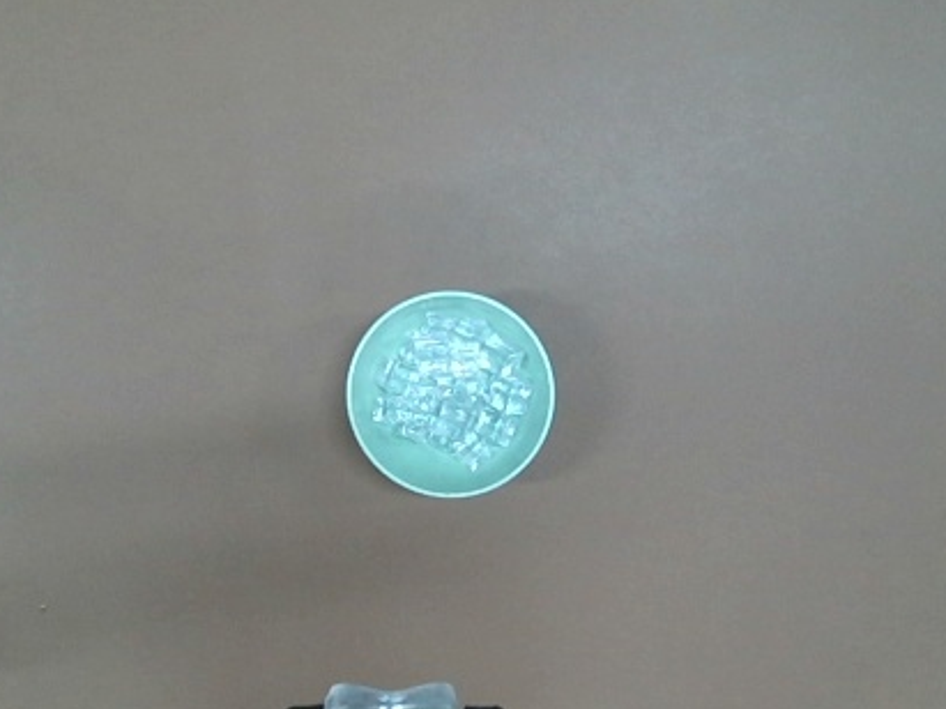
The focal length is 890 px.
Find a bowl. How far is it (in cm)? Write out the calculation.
Location: (413, 463)
Endpoints: (346, 393), (553, 393)
Size in the image = 553 - 346 = 207 px
True size: about 13.5 cm
Distance from the camera = focal length * true size / size in the image = 890 * 13.5 / 207 = 58.0 cm
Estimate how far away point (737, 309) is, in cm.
60.4
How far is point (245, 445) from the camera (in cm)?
63.6
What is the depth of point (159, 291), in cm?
62.0
